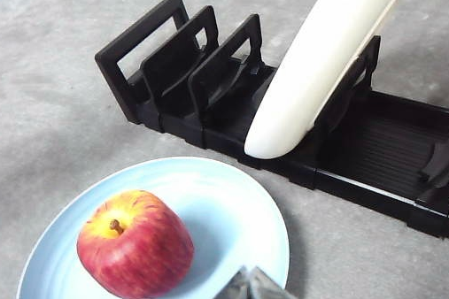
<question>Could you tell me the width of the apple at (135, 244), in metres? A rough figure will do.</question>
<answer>0.07 m</answer>
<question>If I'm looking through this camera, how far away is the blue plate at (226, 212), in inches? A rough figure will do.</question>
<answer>13 in</answer>
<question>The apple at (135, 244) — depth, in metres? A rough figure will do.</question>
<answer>0.24 m</answer>
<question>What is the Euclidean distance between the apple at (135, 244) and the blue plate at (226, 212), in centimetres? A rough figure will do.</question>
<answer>10 cm</answer>
